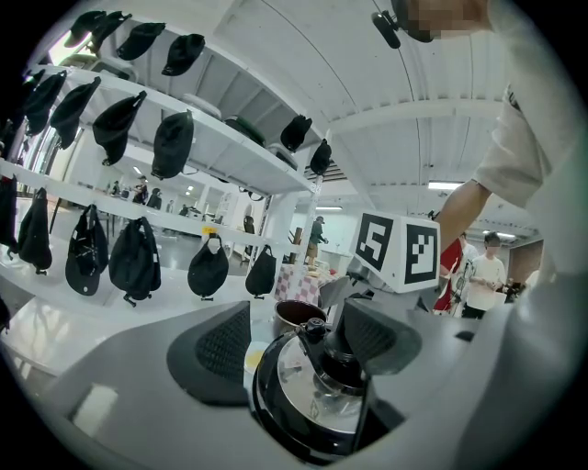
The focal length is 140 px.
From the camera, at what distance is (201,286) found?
432 mm

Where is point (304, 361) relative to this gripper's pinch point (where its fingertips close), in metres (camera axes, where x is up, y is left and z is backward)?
(-0.126, -0.004, -0.043)

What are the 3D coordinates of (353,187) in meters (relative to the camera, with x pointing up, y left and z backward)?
(1.300, -1.630, -3.693)

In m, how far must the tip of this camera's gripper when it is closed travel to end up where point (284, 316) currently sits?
0.562

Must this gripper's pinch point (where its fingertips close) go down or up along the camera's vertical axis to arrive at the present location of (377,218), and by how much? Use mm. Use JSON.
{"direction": "up", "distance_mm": 68}

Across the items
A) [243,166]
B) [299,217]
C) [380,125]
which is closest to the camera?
[243,166]

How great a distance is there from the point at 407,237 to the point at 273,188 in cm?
111.8

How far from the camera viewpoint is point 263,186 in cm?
113.4

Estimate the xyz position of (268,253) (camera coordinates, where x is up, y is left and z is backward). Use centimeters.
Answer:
(-10.5, 13.9, -69.0)

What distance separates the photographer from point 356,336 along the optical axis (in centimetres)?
7.0

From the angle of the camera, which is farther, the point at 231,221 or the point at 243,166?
the point at 231,221

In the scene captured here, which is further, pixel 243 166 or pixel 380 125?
pixel 380 125

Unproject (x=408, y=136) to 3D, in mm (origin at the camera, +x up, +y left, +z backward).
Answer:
(1416, -1636, -1440)

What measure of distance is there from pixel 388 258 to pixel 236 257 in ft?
12.814

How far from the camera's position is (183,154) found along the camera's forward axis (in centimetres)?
34.2

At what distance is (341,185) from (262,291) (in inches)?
157.51

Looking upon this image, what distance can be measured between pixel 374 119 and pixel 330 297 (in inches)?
88.21

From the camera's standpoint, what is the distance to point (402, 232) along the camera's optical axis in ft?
0.314

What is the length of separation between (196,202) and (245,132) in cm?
518.8

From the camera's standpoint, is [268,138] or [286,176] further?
[268,138]

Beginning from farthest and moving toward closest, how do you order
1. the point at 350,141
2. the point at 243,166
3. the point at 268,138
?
1. the point at 350,141
2. the point at 268,138
3. the point at 243,166

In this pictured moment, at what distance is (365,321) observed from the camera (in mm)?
64

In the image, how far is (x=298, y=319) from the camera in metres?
0.593

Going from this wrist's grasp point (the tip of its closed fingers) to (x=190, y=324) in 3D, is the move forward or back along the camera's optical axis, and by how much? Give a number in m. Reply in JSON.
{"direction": "back", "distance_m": 0.061}

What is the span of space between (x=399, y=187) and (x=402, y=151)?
1.204 metres

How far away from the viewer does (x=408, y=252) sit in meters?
0.095

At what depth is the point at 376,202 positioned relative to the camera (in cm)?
390.1
